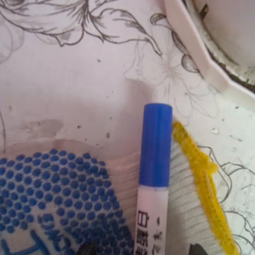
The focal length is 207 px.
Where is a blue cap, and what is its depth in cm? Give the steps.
Pixel: (155, 145)
Edges: (141, 144), (171, 146)
Size in pixels = sqrt((171 - 141)^2 + (146 - 144)^2) = 30 px
Actual size ≈ 1.3 cm
Depth = focal length * actual size / size in pixels = 207 * 1.3 / 30 = 9.0 cm
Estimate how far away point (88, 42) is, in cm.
10.8
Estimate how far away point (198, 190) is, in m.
0.102
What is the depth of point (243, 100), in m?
0.108
